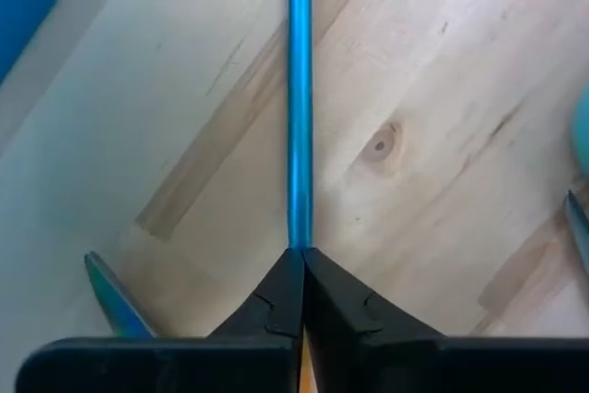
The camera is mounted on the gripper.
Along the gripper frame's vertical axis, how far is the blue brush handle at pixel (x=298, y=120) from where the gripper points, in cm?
Up: 4.2 cm
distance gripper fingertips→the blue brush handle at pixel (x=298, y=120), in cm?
Roughly 4.3 cm
